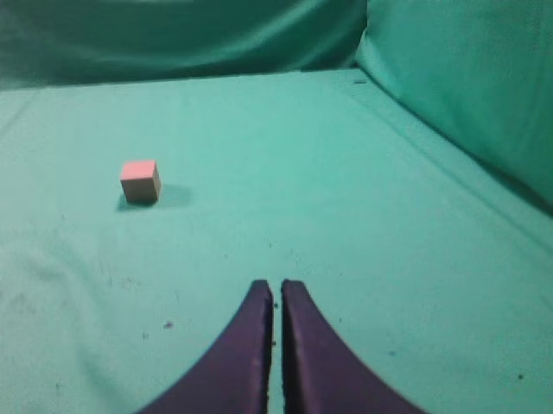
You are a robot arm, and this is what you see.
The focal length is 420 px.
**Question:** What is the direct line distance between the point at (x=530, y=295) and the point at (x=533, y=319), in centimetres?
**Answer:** I'd say 2.1cm.

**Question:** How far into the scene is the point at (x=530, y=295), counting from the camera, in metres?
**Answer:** About 0.303m.

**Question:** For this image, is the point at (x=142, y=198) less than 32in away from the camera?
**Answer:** Yes.

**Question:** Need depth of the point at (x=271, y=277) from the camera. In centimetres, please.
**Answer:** It's about 32.4cm away.

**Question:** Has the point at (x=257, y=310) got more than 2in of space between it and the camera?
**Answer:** Yes.

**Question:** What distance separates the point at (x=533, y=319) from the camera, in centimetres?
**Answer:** 28.7cm, roughly.

